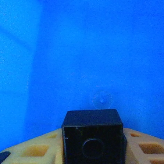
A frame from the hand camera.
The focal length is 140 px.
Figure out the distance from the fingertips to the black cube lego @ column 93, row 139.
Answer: Looks like 18 mm.
